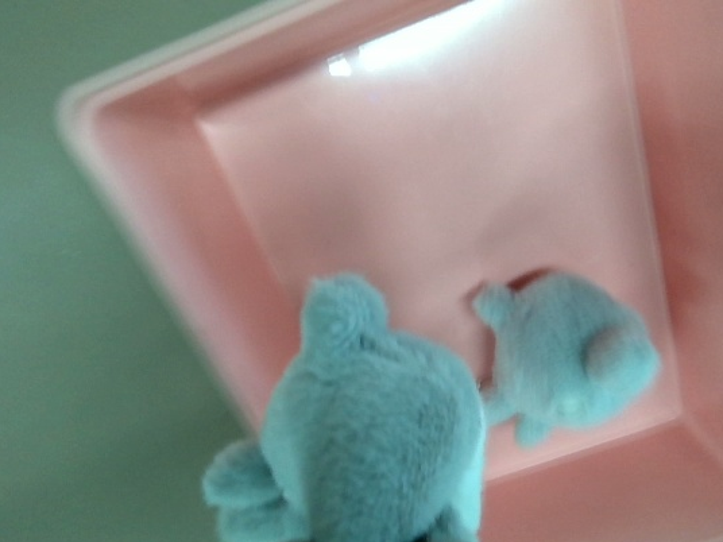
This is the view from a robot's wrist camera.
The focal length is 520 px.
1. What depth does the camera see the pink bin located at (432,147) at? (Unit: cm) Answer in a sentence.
The pink bin located at (432,147) is at a depth of 27.7cm.
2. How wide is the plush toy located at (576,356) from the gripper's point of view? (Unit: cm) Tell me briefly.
The plush toy located at (576,356) is approximately 8.6cm in width.
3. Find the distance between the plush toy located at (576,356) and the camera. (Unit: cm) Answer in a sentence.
The estimated depth of the plush toy located at (576,356) from the camera is 25.9cm.
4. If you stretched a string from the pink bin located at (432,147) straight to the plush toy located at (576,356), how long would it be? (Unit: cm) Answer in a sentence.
Between the pink bin located at (432,147) and the plush toy located at (576,356), the distance is 13.2cm.
